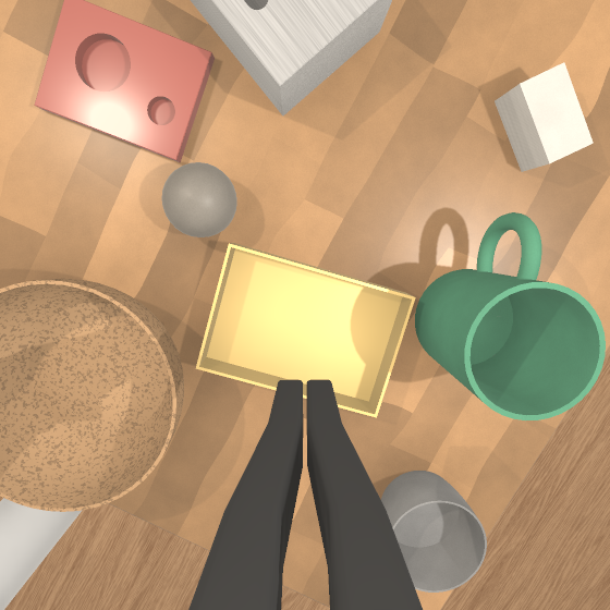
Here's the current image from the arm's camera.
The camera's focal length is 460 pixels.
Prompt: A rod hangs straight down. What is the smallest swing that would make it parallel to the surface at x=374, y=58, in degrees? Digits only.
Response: 90

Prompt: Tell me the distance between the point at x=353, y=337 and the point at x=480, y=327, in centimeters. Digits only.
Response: 9

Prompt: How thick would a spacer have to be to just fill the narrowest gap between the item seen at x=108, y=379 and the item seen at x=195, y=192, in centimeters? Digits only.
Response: 5

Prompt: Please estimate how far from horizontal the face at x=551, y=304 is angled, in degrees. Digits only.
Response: 90

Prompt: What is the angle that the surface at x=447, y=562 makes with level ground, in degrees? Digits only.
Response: 86

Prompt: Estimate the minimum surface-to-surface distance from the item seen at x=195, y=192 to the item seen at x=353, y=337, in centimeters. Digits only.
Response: 1

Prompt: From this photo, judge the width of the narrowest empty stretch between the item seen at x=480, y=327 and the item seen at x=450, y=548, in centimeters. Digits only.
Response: 8

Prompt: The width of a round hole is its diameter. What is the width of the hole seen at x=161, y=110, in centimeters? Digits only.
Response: 2

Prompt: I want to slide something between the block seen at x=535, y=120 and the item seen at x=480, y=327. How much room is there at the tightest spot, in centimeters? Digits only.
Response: 4

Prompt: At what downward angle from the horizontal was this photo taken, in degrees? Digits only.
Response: 82

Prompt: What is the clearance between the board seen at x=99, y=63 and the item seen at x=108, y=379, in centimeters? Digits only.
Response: 9

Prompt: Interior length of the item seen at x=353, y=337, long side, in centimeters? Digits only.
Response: 12

